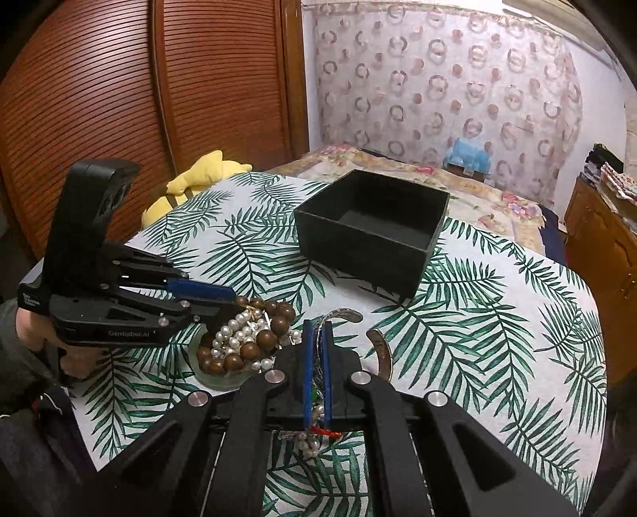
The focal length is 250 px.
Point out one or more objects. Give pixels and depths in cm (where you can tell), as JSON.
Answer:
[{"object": "yellow plush toy", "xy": [198, 175], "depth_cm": 65.3}, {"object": "clear glass dish", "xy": [217, 381]}, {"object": "empty black box", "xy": [370, 238], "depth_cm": 19.5}, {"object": "silver patterned bangle", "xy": [342, 313]}, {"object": "brown curved bangle", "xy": [384, 350]}, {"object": "brown wooden bead bracelet", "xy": [264, 339]}]

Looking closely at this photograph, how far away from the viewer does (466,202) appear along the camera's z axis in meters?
0.945

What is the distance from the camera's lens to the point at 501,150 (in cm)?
132.8

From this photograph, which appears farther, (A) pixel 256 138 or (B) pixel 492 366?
(A) pixel 256 138

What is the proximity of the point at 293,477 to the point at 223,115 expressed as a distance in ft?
3.984

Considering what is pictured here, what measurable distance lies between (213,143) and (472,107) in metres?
1.816

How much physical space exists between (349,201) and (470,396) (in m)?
0.265

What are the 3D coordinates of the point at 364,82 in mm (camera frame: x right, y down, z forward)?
(396, -1584, 1611)

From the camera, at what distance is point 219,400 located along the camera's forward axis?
7.2 cm

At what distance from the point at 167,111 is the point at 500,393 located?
1.139 meters

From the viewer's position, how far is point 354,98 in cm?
175.5

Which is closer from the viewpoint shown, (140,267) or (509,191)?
(140,267)

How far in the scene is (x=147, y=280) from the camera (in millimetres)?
172

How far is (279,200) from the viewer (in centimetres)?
36.9

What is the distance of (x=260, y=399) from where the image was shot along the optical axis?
0.224ft

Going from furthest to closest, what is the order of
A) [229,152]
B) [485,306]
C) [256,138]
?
[256,138], [229,152], [485,306]

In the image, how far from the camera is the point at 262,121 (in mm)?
1101

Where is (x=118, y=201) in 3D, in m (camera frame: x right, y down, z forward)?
(-0.141, -0.048, 0.127)
